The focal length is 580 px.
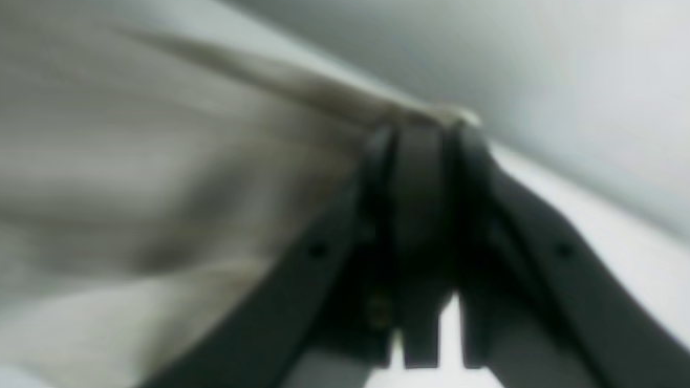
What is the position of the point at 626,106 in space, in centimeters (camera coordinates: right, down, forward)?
(33.0, -10.3, 62.9)

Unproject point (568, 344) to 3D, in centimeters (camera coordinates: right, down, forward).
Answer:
(2.7, 1.8, 6.5)

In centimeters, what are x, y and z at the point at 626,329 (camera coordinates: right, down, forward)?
(3.3, 1.6, 6.4)

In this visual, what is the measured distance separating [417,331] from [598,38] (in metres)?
0.579

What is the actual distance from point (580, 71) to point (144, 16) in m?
0.454

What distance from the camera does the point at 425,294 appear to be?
0.307ft

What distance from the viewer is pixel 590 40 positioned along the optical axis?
0.585 m

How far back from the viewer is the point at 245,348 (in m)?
0.070

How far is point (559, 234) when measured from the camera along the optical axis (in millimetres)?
82

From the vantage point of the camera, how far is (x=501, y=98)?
70.6 cm

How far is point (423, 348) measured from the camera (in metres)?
0.097

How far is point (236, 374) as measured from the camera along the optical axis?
66mm

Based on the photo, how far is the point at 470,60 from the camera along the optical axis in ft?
2.235

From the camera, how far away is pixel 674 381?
0.056 meters
